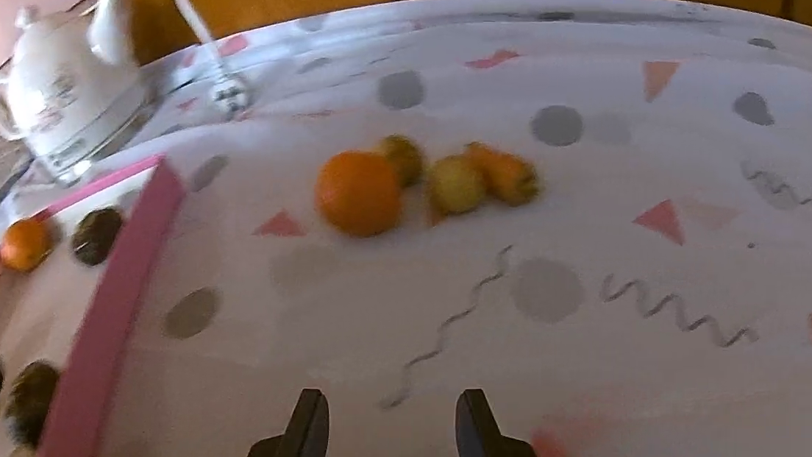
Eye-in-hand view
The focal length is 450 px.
The longest measurement of the small carrot at pixel <513, 183> is around 36 millimeters.
Between the dark fruit at pixel <96, 233> and the small carrot at pixel <513, 183>, the distance is 239 millimeters.
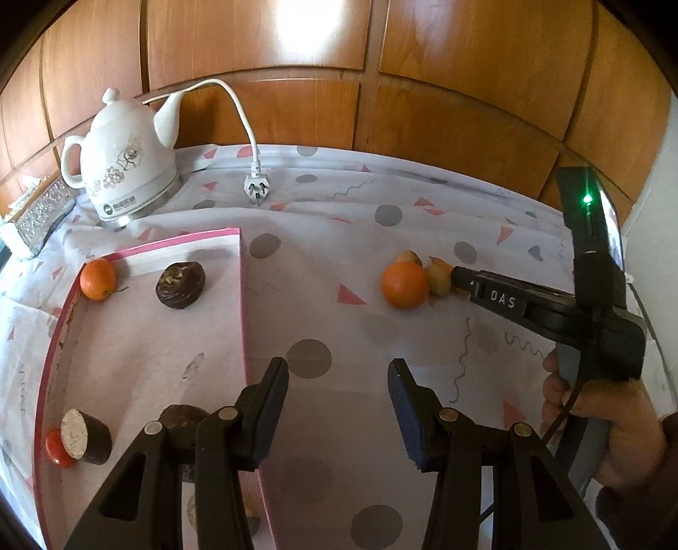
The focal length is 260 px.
Between the orange at pixel <403, 279> and the dark round fruit at pixel <180, 285>, the distance is 169 millimeters.
